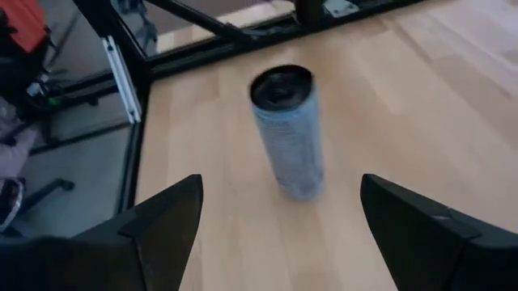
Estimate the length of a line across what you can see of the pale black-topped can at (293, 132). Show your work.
Actual span ≈ 5.3 cm
Endpoints: (262, 138), (319, 128)
Apparent span = √((319 − 262)² + (138 − 128)²) = 58 px
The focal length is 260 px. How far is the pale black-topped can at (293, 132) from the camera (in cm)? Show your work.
Distance = focal length × actual span / apparent span = 260 × 5.3 / 58 = 23.8 cm
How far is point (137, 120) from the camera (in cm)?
47.5
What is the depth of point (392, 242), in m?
0.09
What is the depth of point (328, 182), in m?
0.32
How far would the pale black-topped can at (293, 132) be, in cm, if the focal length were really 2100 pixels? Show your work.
Distance = focal length × actual span / apparent span = 2100 × 5.3 / 58 = 191.9 cm
